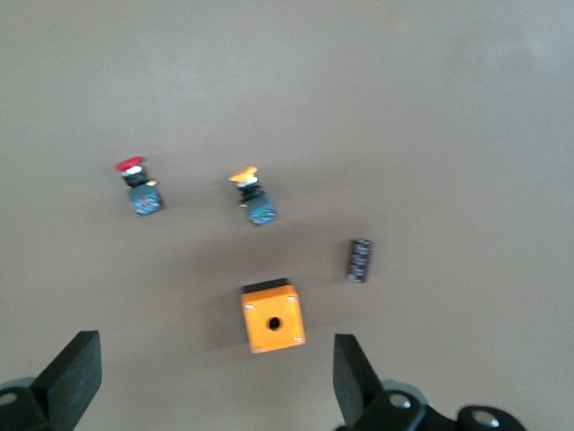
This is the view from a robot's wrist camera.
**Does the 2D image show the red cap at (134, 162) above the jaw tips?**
yes

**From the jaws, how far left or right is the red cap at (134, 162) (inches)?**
5.5 left

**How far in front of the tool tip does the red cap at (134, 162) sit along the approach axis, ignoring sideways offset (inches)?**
15.3

